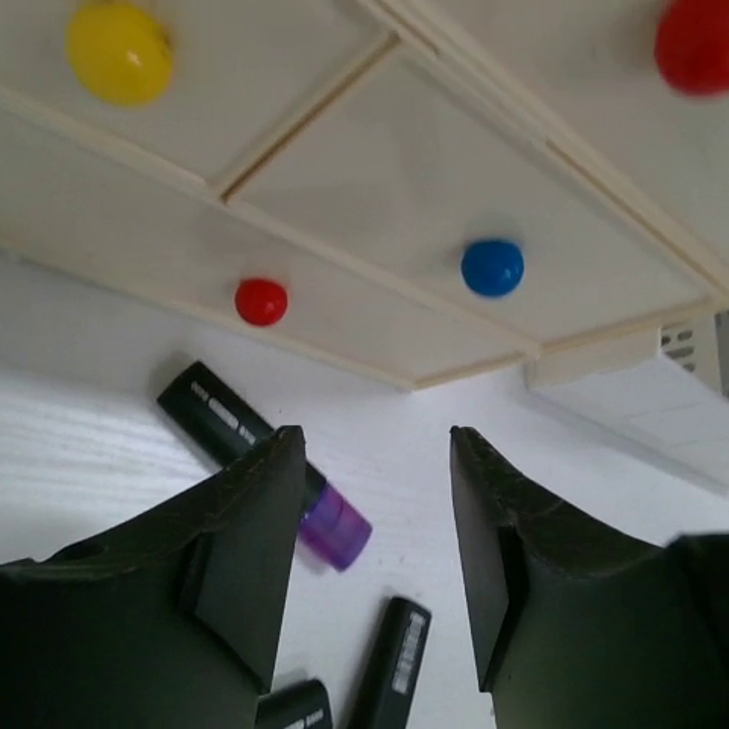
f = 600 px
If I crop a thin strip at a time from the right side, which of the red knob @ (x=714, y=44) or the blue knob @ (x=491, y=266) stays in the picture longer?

the blue knob

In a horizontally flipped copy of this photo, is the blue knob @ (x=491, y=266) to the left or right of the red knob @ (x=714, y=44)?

right

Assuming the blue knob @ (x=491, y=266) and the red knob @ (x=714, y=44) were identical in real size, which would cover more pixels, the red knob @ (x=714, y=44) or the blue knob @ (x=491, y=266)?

the red knob

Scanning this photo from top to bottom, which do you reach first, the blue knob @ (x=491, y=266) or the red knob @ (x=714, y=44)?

the red knob

